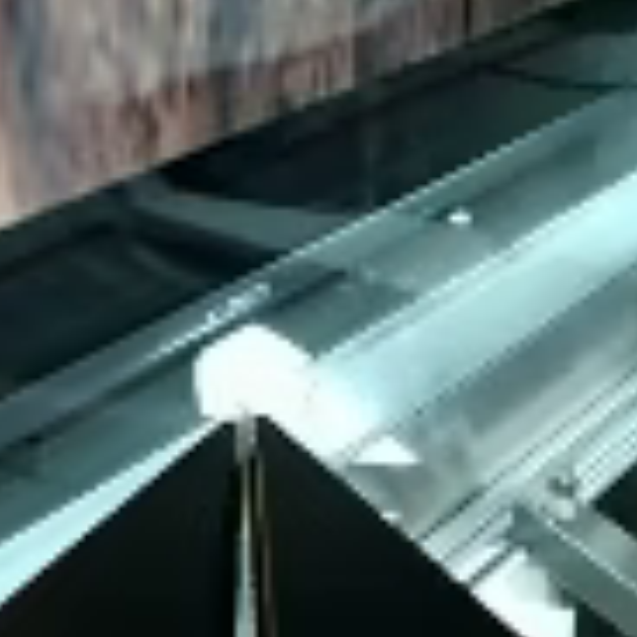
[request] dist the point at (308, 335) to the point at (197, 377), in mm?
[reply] ~46 millimeters
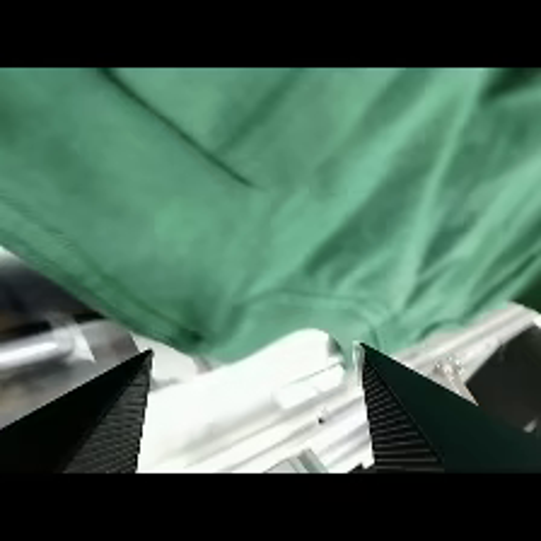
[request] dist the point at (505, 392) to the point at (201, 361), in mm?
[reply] ~435 millimeters
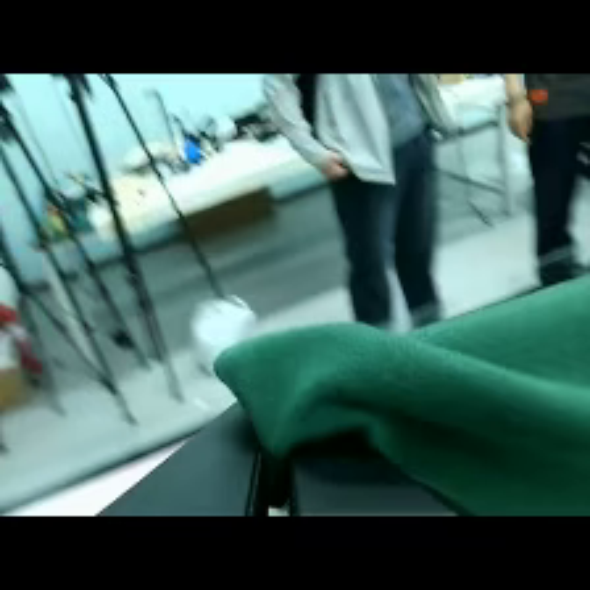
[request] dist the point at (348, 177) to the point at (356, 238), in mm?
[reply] ~211 millimeters
